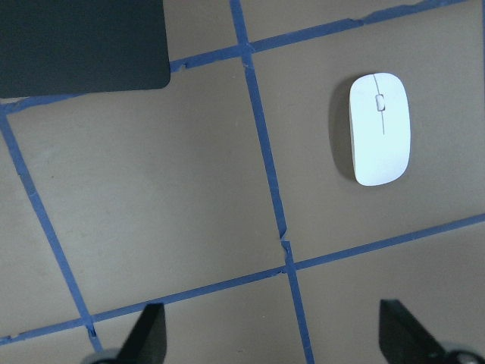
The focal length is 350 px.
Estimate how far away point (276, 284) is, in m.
0.408
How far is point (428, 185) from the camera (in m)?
0.386
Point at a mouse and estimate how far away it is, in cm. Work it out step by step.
Position in the image: (377, 98)
Opposite edges: (377, 73), (383, 183)
Size in the image = sqrt((383 - 377)**2 + (183 - 73)**2) = 110 px
Actual size ~ 11.2 cm
Depth = focal length * actual size / size in the image = 350 * 11.2 / 110 = 35.6 cm
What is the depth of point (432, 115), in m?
0.364
